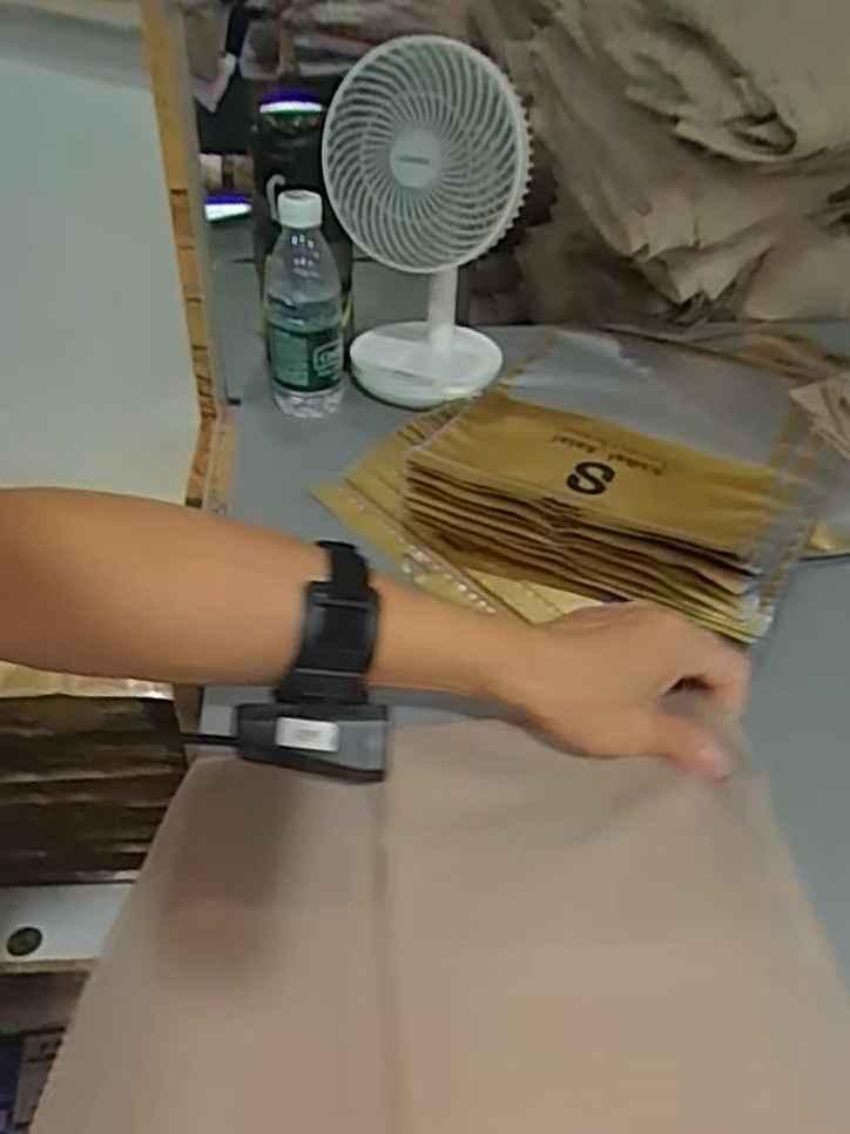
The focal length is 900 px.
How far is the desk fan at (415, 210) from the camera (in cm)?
72.2
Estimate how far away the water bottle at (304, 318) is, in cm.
73.2
